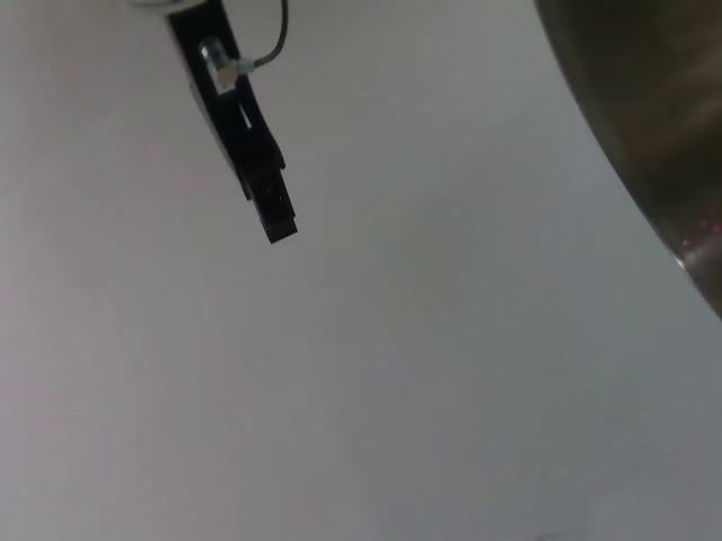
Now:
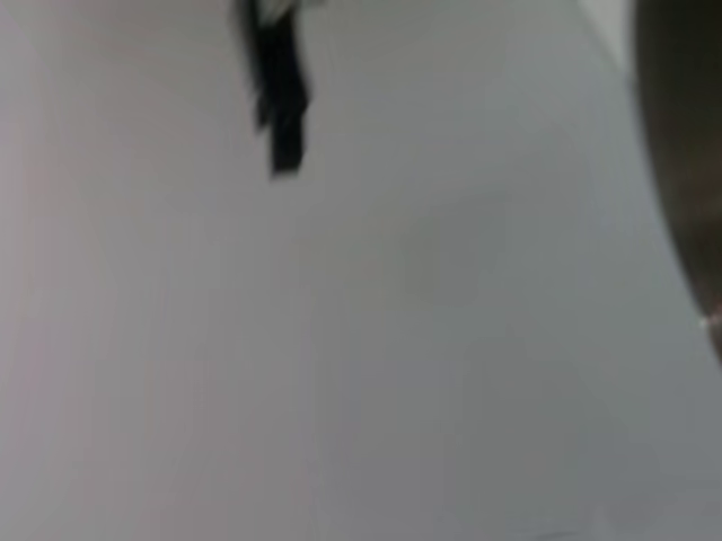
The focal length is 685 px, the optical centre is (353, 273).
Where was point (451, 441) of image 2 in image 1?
[474, 455]
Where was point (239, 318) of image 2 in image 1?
[229, 391]
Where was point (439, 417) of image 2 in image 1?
[455, 435]
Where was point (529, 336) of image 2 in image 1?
[520, 329]
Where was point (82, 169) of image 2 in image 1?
[38, 289]
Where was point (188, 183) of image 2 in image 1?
[143, 273]
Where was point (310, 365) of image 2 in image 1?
[312, 419]
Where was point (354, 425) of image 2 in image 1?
[373, 466]
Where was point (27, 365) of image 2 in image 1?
[35, 496]
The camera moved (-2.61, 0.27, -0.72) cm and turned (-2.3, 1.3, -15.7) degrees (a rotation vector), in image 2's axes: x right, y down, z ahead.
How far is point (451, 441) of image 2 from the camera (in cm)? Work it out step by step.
Same point in image 1: (474, 455)
Lens distortion: small
Corrected for the turn = (474, 455) rotated by (2.3, -1.3, 15.7) degrees = (408, 449)
Parallax in x = 408 - 451 = -43 px
Pixels from centre = 408 - 353 = 55 px
Depth = (focal length * move right - pixels from centre * move ahead) / parallax = (685 * (-2.61) - 55 * (-0.72)) / (-43) = (-1787.85 - (-39.6)) / (-43) = -1748.25 / (-43) = 40.7 cm
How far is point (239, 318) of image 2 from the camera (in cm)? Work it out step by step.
Same point in image 1: (229, 391)
Lens distortion: small
Corrected for the turn = (229, 391) rotated by (2.3, -1.3, 15.7) degrees = (190, 324)
Parallax in x = 190 - 239 = -49 px
Pixels from centre = 190 - 353 = -163 px
Depth = (focal length * move right - pixels from centre * move ahead) / parallax = (685 * (-2.61) - (-163) * (-0.72)) / (-49) = (-1787.85 - 117.36) / (-49) = -1905.21 / (-49) = 38.9 cm
